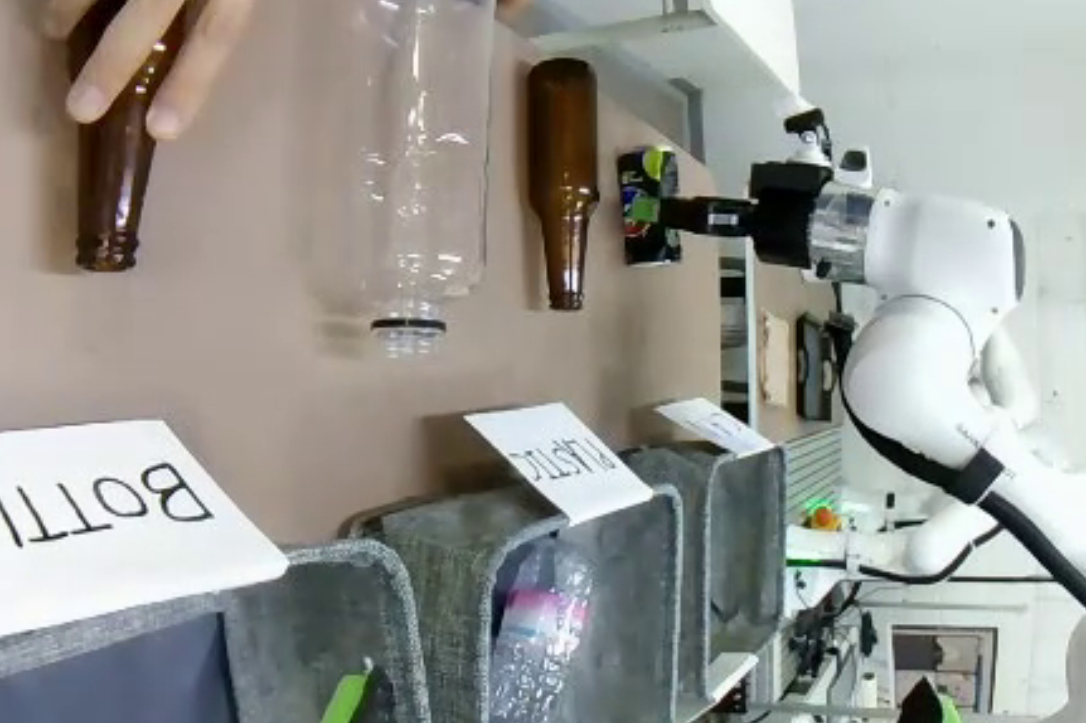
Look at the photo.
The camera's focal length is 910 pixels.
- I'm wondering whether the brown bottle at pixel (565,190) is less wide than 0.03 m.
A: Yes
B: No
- B: No
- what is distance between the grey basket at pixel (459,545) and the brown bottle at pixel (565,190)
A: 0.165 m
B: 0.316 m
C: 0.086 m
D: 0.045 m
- B: 0.316 m
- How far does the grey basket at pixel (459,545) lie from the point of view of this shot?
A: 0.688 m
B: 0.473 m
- B: 0.473 m
